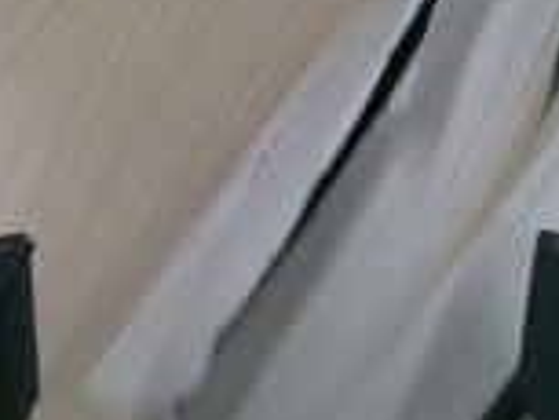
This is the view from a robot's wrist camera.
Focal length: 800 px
What's the distance to the spot at column 85, row 147 from the camera position? I need it in cm. Format: JSON
Answer:
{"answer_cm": 37.7}
What distance is the spot at column 261, row 93 from the camera at? I need it in cm. Format: JSON
Answer:
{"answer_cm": 38.5}
In this photo, does the spot at column 31, row 45 lie less than 30 cm from the point the shot was taken from? Format: JSON
Answer:
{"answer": false}
How far is the spot at column 129, row 133 from where the picture was taken? I need it in cm. Format: JSON
Answer:
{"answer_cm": 37.9}
Let me check the distance from the spot at column 45, row 184 to the spot at column 129, row 133. I need it in cm. Format: JSON
Answer:
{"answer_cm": 4.7}
